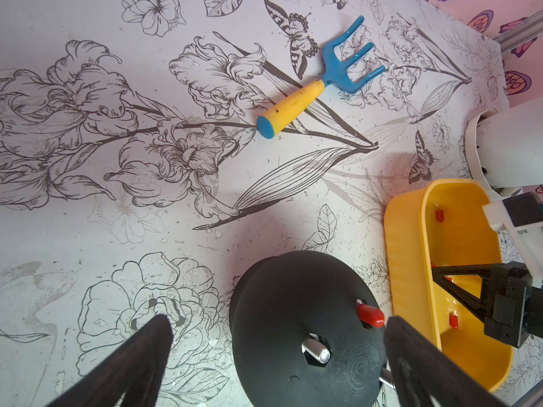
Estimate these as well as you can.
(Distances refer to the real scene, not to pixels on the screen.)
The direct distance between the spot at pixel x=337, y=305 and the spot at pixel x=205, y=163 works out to 16.6cm.
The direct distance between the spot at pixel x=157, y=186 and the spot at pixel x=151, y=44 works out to 12.7cm.
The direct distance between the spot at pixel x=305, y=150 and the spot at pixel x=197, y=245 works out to 15.9cm.
